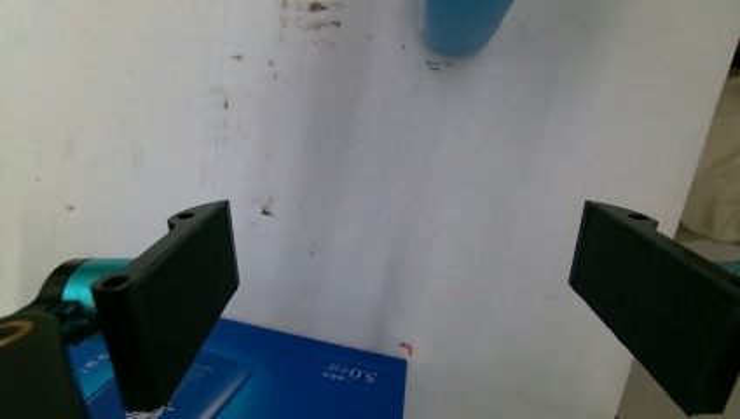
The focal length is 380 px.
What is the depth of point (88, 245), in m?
0.28
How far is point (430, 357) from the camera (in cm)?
26.2
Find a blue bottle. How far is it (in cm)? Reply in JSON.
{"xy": [447, 39], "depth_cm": 20.1}
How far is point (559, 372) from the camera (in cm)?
25.2
